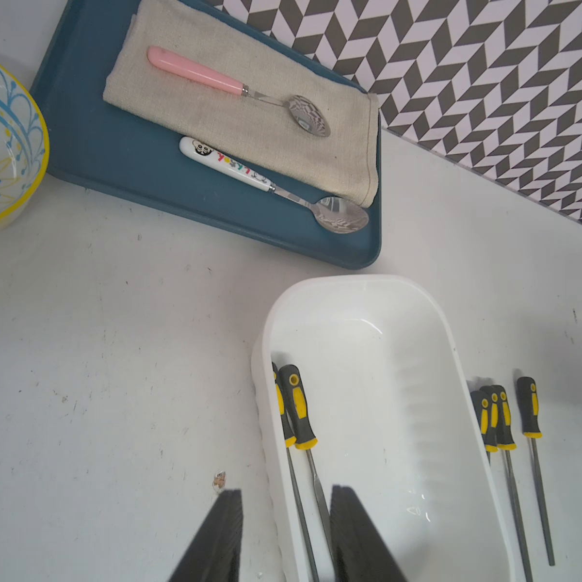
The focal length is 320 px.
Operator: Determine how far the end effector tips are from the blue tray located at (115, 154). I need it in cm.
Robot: 28.2
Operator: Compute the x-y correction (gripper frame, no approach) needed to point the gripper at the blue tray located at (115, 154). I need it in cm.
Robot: 12.6 left, then 7.1 up
